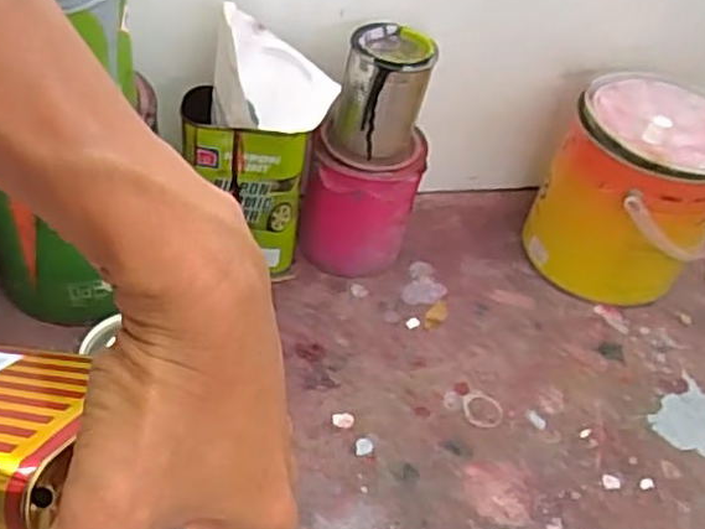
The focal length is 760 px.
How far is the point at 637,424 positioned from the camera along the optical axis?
0.729 meters

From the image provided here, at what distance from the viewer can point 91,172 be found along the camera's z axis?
0.205m

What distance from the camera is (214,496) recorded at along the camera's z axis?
23.3 cm

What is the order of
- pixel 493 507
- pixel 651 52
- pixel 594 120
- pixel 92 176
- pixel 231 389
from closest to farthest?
pixel 92 176, pixel 231 389, pixel 493 507, pixel 594 120, pixel 651 52

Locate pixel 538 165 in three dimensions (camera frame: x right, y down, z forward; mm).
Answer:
(203, -110, 902)

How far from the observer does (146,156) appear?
22.2 centimetres

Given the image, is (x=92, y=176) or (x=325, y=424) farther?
(x=325, y=424)

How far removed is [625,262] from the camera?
31.01 inches

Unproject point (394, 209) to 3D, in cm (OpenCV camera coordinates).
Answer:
(3.7, -5.1, 74.5)

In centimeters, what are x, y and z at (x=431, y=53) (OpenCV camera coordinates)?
(6.4, -17.8, 67.5)

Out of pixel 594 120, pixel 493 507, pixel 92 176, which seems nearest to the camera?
pixel 92 176

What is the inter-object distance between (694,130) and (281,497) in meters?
0.657

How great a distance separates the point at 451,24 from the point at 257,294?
58.8cm

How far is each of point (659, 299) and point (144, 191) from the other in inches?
29.06

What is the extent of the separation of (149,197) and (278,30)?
21.37 inches

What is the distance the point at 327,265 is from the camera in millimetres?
798

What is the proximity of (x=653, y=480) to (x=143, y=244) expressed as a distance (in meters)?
0.605

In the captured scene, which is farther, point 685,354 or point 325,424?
point 685,354

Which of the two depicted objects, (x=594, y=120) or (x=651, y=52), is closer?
(x=594, y=120)

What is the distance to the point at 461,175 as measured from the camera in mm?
899

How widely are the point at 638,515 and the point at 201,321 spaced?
22.03 inches

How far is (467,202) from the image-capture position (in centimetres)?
92.0

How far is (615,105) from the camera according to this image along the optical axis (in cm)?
77.7
